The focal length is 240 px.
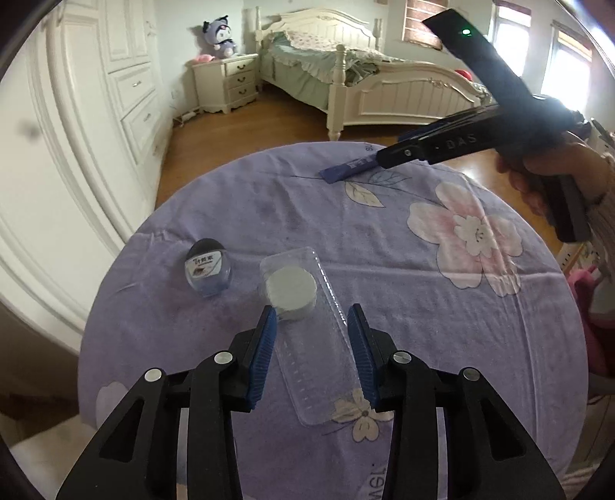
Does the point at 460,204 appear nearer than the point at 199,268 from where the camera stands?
No

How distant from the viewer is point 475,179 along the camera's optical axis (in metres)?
1.336

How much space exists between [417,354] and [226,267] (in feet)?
0.500

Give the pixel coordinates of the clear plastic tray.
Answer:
[307, 339]

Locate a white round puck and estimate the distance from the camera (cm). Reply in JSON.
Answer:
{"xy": [291, 289], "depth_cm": 15.2}

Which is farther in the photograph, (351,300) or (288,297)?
(351,300)

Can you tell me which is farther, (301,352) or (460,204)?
(460,204)

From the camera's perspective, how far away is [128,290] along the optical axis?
159 millimetres

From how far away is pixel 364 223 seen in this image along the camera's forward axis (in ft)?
0.714

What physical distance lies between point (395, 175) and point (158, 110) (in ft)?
5.682

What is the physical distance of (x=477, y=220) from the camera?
0.226 metres

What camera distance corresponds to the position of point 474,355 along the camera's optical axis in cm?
13.9

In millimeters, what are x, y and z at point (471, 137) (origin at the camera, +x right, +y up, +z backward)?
(93, 68, -100)

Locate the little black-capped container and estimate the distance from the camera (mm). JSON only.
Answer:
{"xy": [208, 268], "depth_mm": 166}

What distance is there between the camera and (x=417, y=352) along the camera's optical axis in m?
0.145

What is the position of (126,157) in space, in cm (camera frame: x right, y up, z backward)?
(-71.8, 39.2, -67.1)

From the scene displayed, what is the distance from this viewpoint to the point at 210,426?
46 millimetres

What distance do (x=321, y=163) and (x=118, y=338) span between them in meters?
0.272

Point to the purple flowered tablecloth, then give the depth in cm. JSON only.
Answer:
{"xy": [384, 239], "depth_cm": 20.7}

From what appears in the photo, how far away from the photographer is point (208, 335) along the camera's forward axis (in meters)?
0.148

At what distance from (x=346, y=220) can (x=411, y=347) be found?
12.6cm
